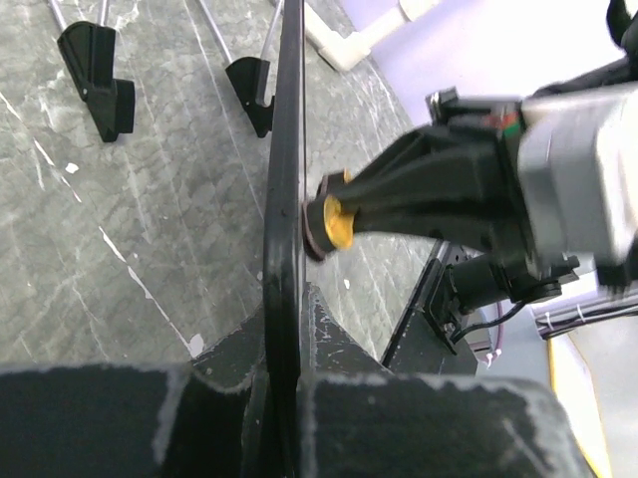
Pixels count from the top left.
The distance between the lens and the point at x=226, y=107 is 37.4 cm.
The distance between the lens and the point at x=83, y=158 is 25.2 cm.
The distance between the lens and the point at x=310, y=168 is 43.6 cm.
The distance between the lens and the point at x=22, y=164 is 22.4 cm.
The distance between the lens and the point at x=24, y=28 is 25.7 cm.
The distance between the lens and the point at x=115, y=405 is 3.2 cm.
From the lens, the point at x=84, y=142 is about 25.7 cm away.
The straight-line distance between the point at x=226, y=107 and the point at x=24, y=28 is 15.3 cm.
